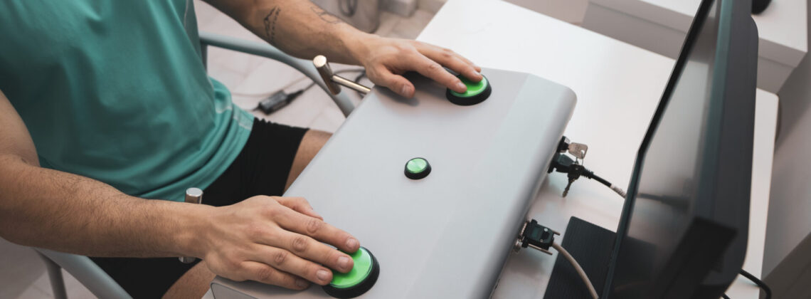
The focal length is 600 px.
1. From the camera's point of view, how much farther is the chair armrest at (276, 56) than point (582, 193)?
The chair armrest at (276, 56) is farther by 0.141 metres.
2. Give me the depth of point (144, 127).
Around 0.882 metres.
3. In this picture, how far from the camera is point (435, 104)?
0.787 metres or so.
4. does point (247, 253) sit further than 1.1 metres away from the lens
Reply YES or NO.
NO
